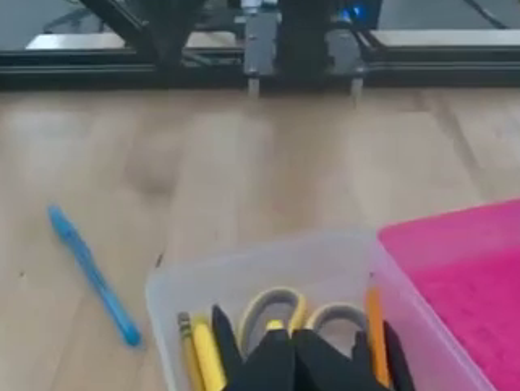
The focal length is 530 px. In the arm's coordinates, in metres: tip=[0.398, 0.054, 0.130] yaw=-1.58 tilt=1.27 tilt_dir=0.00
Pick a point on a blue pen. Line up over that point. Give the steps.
Blue pen: at (63, 227)
Going straight down, the gripper lands: below the image
Offset right in the image ≈ -0.142 m
Offset up in the image ≈ 0.236 m
Image right, in the arm's axes = (cos(yaw), sin(yaw)) = (cos(-1.58), sin(-1.58)) = (-0.009, -1.000)
Image up, in the arm's axes = (-sin(yaw), cos(yaw)) = (1.000, -0.009)
Move = offset right × image right + offset up × image up = -0.142 × (-0.009, -1.000) + 0.236 × (1.000, -0.009) = (0.237, 0.140) m
New position = tip + move = (0.398, 0.054) + (0.237, 0.140) = (0.635, 0.194) m
Distance to move = √(0.237² + 0.140²) = 0.275 m
Lined up before moving (within 0.02 m)? 0.275 ≥ 0.02, so no
